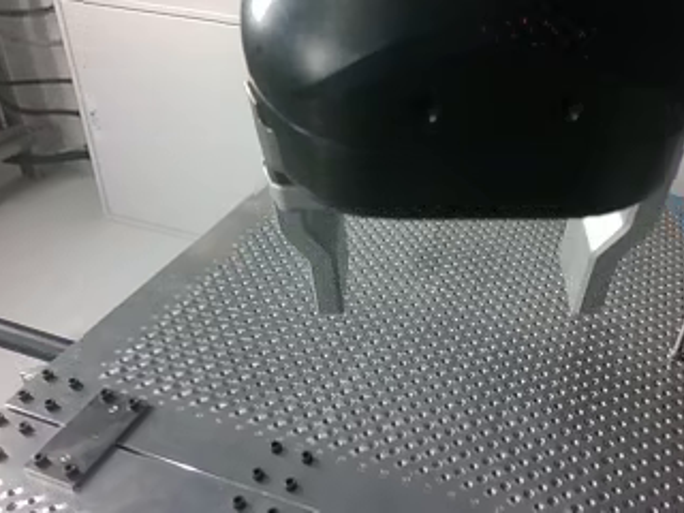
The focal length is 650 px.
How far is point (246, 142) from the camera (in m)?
1.813
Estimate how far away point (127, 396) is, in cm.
60.4
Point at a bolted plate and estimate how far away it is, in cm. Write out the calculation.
Position in the image: (84, 439)
Opposite edges: (48, 480), (130, 393)
Size in the image = sqrt((130 - 48)^2 + (480 - 393)^2) = 120 px
Physical size: about 10.0 cm
Depth = focal length * physical size / size in the image = 650 * 10.0 / 120 = 54.2 cm
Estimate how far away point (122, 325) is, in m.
0.691
